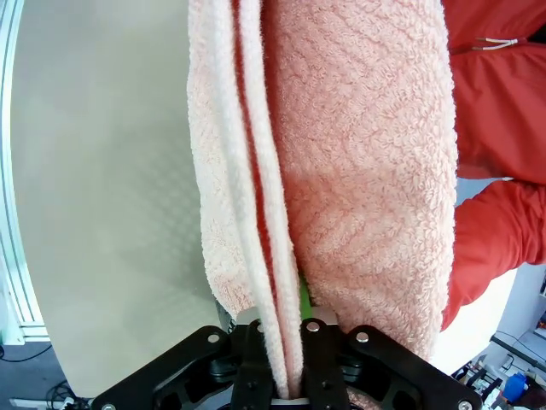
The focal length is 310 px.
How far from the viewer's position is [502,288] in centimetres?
119.4

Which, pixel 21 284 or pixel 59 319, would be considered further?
pixel 21 284

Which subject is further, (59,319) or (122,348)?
(122,348)

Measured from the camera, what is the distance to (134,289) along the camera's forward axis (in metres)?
0.506

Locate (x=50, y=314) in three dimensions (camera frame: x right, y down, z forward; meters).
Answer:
(-0.415, 0.192, 0.445)

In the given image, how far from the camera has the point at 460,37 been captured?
1.083 feet

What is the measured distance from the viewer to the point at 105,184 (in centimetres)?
44.8

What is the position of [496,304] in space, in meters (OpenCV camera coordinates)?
(1.120, 0.469, 1.222)

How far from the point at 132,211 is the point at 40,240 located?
0.178 meters

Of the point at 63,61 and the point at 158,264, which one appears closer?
the point at 63,61

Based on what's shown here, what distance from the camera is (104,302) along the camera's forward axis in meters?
0.487

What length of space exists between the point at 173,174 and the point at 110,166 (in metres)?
0.107

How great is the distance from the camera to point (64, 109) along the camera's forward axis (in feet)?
1.279

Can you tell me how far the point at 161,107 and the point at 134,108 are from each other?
4.5cm

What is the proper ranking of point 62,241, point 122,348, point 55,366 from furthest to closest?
1. point 55,366
2. point 122,348
3. point 62,241

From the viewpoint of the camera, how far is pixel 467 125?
35.2 cm

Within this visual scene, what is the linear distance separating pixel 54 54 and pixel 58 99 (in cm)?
7.9

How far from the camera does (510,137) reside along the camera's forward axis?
30.5 centimetres

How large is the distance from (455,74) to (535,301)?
538.5cm

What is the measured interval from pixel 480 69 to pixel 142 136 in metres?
0.507

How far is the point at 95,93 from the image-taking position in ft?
1.333

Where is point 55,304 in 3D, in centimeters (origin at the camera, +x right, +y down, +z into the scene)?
(-40.0, 17.0, 44.5)

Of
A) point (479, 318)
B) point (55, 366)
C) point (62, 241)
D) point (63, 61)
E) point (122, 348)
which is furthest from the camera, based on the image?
point (55, 366)
